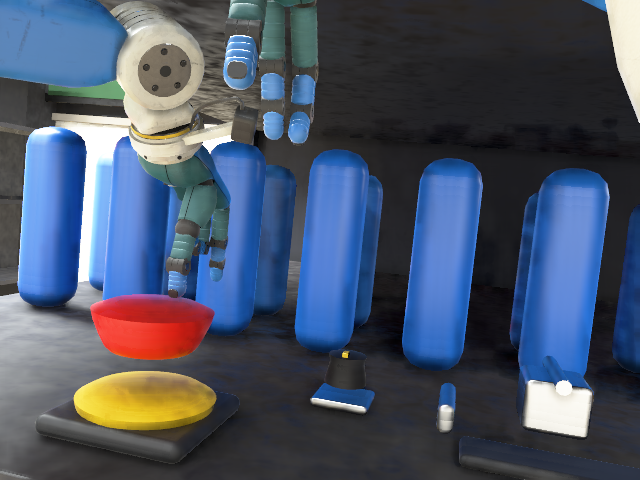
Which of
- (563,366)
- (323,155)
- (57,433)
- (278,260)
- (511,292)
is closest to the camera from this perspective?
(57,433)

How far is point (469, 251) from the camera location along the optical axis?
73.3 centimetres

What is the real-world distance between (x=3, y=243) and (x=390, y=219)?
3.672 meters

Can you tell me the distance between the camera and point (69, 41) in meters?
0.407

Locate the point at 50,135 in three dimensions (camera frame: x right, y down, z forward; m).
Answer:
(-0.401, -0.155, 0.865)

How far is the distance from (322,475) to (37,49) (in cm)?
37.2

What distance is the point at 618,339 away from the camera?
86.4 centimetres

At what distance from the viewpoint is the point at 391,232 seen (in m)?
1.808

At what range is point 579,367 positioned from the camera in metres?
0.703

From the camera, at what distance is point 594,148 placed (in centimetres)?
150.5

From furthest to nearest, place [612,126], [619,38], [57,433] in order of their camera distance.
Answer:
[612,126] → [57,433] → [619,38]

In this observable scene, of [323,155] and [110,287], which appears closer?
[323,155]

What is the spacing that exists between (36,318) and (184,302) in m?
0.436

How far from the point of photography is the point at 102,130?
4.854 meters

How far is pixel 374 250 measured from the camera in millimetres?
948

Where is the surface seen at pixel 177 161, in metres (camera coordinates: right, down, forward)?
(-0.125, -0.069, 0.511)

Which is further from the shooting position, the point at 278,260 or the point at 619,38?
the point at 278,260

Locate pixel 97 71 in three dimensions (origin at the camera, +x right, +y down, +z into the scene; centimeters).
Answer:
(-16.4, -12.4, 42.8)

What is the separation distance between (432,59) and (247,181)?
29.7 centimetres

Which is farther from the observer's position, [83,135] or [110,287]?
[83,135]

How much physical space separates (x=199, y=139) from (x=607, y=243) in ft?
4.909

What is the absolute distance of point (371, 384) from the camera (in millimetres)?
685

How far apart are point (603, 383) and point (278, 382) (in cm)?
45.4
